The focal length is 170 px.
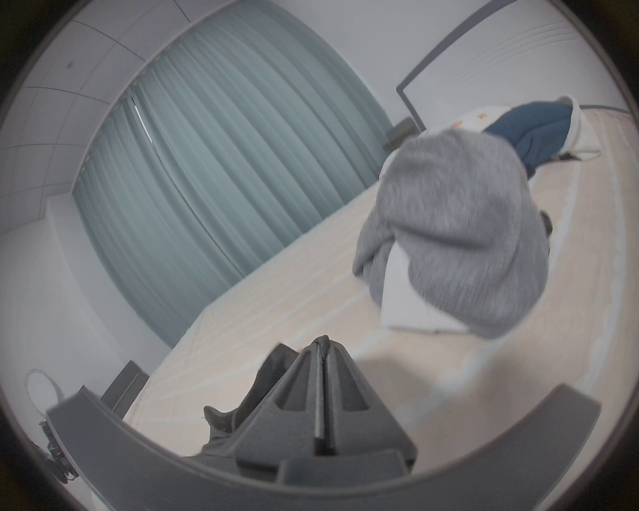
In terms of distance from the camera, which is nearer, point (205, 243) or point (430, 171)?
point (430, 171)

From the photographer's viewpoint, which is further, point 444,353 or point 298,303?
point 298,303

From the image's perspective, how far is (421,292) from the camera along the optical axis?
0.11m

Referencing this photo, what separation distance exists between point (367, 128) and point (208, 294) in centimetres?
201.1

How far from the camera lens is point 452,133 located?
11.3 centimetres

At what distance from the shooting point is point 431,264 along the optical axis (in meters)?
0.10

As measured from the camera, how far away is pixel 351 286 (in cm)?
25.7

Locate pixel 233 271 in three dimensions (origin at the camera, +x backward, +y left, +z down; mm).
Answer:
(-1368, 723, 137)

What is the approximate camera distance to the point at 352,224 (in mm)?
536

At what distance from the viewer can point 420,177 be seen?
0.420 feet

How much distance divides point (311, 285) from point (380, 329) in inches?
8.11

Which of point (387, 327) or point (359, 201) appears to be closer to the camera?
point (387, 327)

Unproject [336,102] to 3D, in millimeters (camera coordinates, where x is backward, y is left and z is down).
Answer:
(-1075, -139, -1199)

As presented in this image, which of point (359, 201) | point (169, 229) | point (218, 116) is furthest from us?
point (169, 229)

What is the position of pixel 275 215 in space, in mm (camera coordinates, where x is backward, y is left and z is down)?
(-1269, 334, -306)

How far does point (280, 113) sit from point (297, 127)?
6.71 inches

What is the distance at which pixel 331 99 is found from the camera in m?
1.06

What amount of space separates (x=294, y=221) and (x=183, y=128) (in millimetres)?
1251

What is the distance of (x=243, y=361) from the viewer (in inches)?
9.99

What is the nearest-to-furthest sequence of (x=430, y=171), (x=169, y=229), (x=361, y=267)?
1. (x=430, y=171)
2. (x=361, y=267)
3. (x=169, y=229)

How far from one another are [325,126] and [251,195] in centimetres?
77.2

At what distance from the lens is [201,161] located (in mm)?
1088

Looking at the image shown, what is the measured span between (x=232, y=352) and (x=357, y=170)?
1.37 metres
